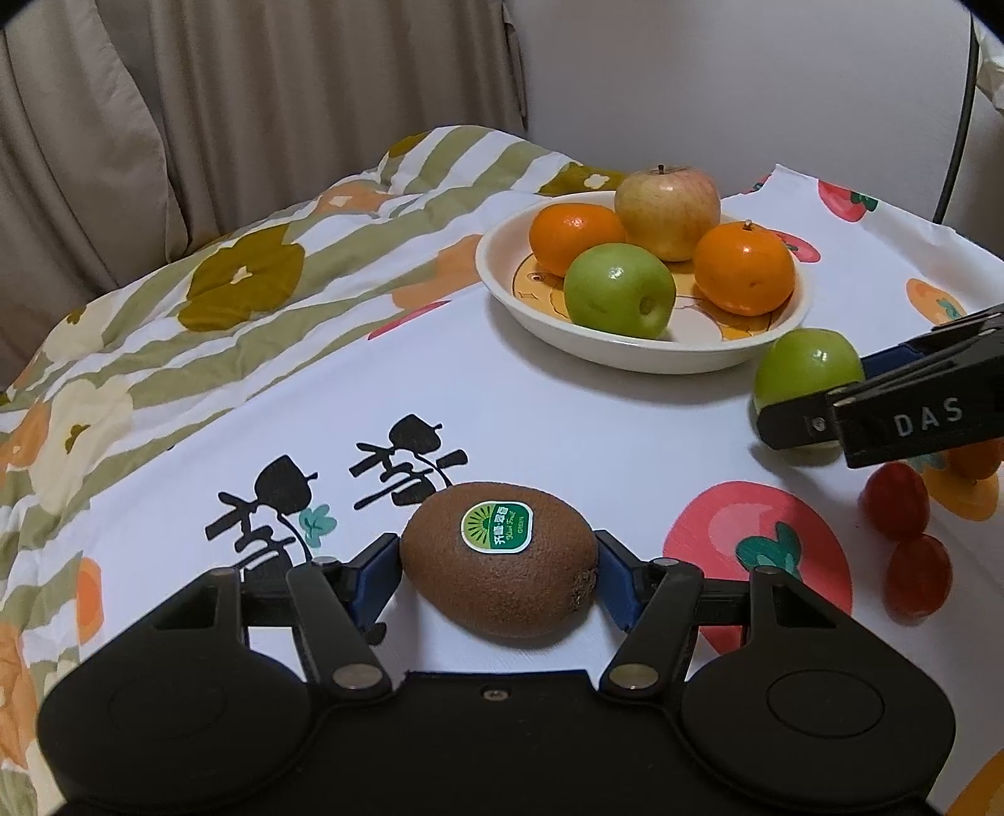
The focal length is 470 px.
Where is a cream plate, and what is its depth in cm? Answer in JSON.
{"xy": [695, 318], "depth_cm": 24.4}
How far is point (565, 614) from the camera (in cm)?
12.7
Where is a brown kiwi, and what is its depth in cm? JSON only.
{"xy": [521, 593], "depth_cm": 12.1}
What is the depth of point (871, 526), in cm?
15.2
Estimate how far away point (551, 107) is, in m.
1.12
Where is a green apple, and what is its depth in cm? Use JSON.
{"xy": [619, 290], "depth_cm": 19.6}
